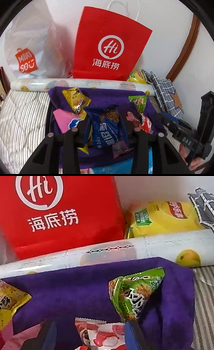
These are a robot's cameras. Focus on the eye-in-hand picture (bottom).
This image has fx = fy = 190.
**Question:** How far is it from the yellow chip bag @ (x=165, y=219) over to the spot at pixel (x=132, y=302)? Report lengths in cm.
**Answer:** Looks like 18.3cm.

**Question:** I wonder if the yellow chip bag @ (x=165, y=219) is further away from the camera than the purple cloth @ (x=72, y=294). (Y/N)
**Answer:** Y

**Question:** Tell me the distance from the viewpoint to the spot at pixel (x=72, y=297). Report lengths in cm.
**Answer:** Somewhere near 26.4cm.

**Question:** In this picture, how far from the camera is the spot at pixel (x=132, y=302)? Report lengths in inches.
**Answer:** It's about 7.6in away.

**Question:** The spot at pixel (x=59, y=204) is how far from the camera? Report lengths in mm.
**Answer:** 276mm.

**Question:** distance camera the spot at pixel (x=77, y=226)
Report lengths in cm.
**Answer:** 29.8cm from the camera.

